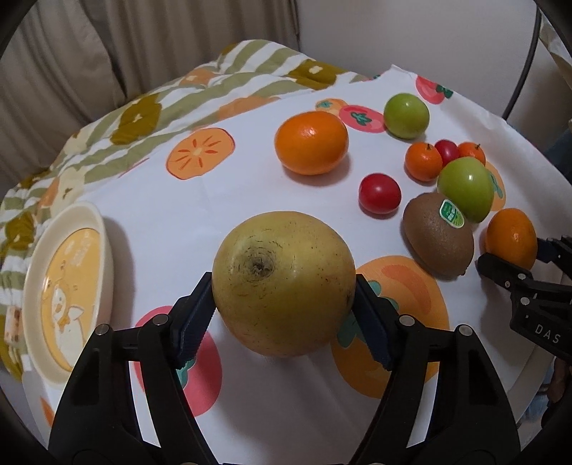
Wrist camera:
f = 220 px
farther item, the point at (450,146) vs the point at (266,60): The point at (266,60).
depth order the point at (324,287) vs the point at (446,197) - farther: The point at (446,197).
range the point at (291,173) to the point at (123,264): 173 mm.
